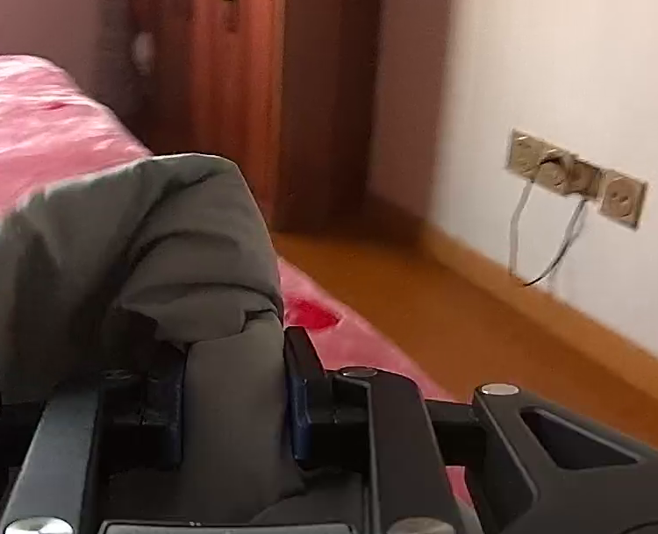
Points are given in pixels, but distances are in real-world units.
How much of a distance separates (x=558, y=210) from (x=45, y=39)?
6.734 feet

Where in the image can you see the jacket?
(131, 273)

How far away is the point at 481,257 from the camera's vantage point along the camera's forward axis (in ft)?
5.468

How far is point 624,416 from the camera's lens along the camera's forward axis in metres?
1.231

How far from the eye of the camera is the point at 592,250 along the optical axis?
138.0 centimetres

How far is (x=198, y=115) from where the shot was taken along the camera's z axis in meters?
2.147

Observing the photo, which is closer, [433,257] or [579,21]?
[579,21]

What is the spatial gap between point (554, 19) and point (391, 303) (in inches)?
30.40

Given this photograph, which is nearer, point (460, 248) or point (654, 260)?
point (654, 260)

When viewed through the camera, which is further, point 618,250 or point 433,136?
point 433,136

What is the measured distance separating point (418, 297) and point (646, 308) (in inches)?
22.57

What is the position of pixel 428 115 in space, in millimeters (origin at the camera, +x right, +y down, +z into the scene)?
(270, -400, 1694)

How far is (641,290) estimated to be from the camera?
4.263 feet

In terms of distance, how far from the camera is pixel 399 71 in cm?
173.5

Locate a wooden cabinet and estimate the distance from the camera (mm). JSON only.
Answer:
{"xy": [245, 36], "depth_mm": 1783}

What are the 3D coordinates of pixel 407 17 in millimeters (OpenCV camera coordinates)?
(220, -660, 1647)

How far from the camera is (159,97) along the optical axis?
7.859ft

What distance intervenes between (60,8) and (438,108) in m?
1.633

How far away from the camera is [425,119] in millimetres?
1704
